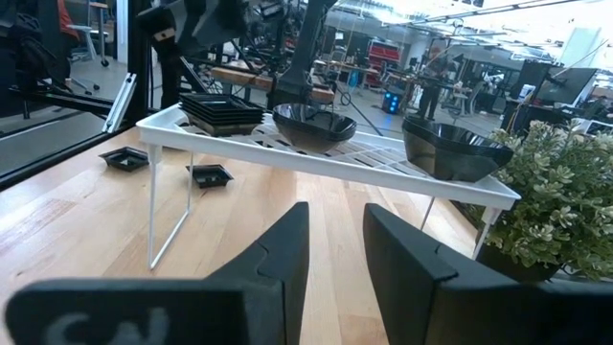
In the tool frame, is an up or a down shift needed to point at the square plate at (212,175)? down
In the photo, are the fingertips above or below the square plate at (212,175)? Below
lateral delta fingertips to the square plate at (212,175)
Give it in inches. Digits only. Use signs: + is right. -6.6
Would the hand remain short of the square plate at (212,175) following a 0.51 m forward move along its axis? No
